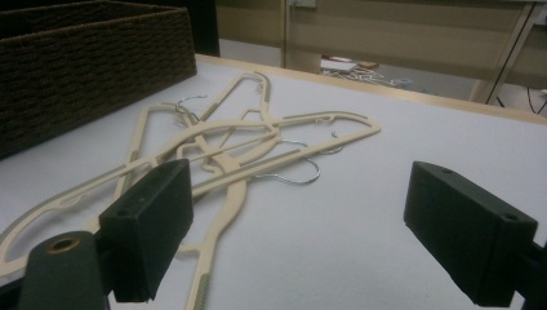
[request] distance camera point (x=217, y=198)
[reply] The depth is 0.276 meters.
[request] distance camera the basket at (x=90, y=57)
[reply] The depth is 0.380 meters.
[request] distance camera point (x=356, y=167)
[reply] The depth is 0.315 meters.
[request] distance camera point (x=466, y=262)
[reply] The depth is 0.075 meters.
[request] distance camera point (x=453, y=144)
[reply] The depth is 0.349 meters.
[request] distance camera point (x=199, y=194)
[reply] The depth is 0.278 meters.
